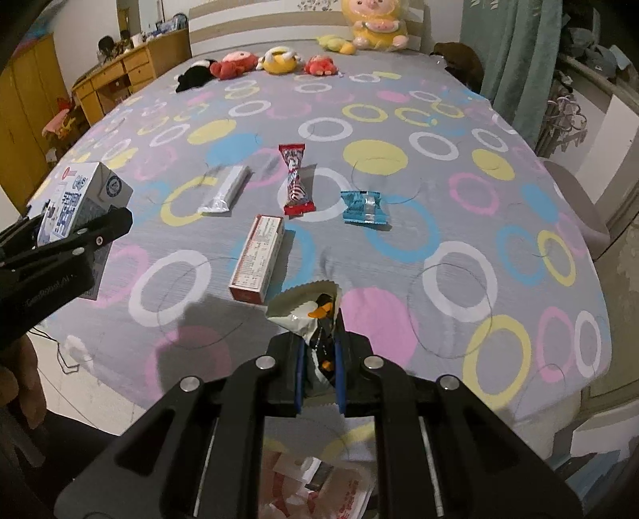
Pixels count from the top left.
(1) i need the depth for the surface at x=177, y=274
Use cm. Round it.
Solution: 26 cm
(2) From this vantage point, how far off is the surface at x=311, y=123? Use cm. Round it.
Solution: 45 cm
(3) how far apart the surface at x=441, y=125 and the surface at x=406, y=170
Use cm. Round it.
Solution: 25 cm
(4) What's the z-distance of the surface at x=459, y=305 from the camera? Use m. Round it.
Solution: 0.23 m
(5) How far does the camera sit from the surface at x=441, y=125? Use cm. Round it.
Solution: 47 cm
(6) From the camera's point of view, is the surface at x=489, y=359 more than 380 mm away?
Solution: No
